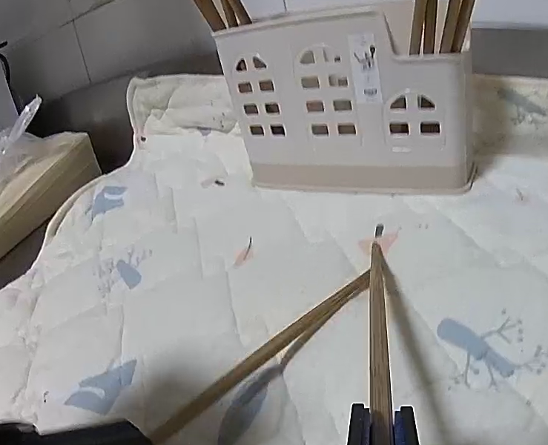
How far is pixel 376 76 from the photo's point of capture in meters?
0.301

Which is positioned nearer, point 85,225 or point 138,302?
point 138,302

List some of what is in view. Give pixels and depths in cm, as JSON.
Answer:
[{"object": "cream house-shaped utensil holder", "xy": [348, 113], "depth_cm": 32.8}, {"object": "bagged box", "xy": [21, 187], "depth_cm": 51.3}]

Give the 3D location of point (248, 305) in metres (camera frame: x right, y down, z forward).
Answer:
(-0.015, 0.048, 0.269)

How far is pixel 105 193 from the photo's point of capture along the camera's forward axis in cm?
46.7

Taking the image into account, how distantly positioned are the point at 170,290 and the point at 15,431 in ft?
0.576

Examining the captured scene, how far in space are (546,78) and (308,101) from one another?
21.3cm

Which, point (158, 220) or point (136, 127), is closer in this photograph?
point (158, 220)

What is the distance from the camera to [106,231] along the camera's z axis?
0.418 m

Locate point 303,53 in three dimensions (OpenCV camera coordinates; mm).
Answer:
(16, -123, 316)

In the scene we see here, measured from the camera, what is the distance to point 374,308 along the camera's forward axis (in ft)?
0.679

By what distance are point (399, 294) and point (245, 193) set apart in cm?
19.7

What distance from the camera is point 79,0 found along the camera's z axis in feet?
1.819

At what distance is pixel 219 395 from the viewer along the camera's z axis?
0.693 ft

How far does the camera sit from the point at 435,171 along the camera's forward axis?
0.322 m

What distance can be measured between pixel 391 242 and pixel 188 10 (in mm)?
390

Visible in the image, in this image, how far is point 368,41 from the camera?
0.288m

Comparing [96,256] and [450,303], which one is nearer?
[450,303]
